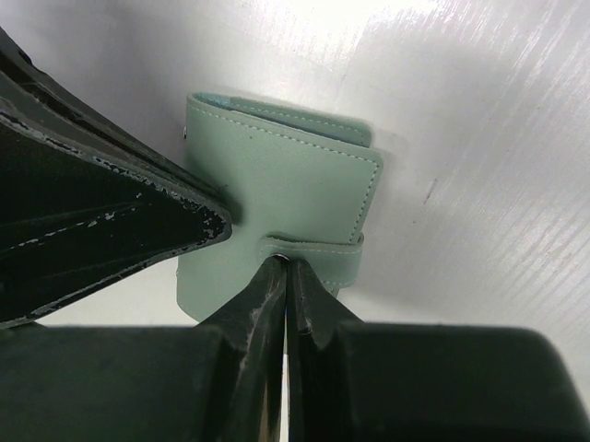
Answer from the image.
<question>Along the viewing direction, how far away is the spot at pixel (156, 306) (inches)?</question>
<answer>7.8 in.</answer>
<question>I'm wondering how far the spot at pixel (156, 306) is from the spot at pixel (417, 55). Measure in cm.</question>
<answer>17.6 cm.</answer>
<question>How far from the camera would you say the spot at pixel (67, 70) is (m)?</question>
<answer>0.147 m.</answer>
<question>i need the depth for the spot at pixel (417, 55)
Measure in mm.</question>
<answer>120 mm.</answer>
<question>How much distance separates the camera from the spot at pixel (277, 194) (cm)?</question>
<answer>13.7 cm.</answer>
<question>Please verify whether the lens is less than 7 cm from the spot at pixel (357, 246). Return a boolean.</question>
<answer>False</answer>
